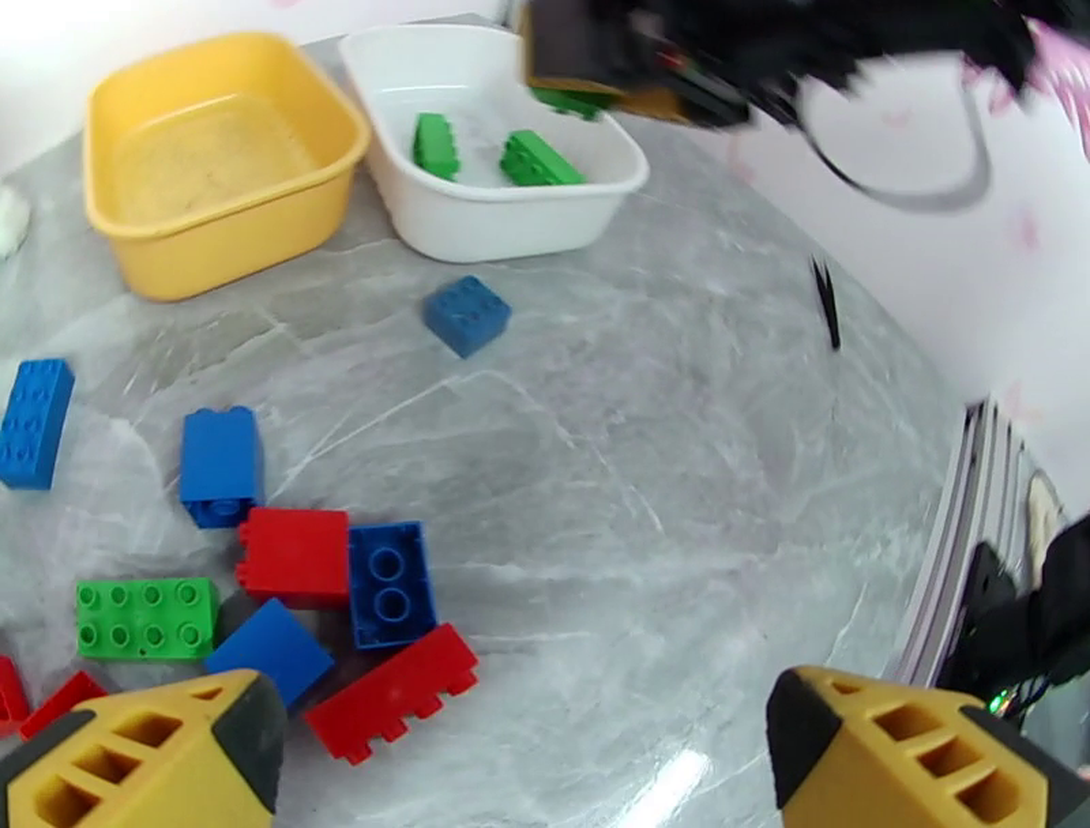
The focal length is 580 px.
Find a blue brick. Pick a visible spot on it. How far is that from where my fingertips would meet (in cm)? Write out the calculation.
Where the fingertips would meet: at (543, 707), depth ≈ 9.0 cm
Blue brick: at (468, 315), depth ≈ 28.1 cm
Ahead = object depth − fingertip depth = 28.1 − 9.0 = 19.1 cm
Right of the fingertips ≈ -3.3 cm
Down from the fingertips ≈ -10.4 cm
Total distance = √(ahead² + right² + down²) = √(19.1² + (-3.3)² + (-10.4)²) = 22.0 cm
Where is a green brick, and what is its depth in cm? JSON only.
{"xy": [161, 618], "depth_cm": 17.3}
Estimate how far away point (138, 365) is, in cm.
23.9
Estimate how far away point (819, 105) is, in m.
0.44
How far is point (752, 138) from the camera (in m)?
0.51
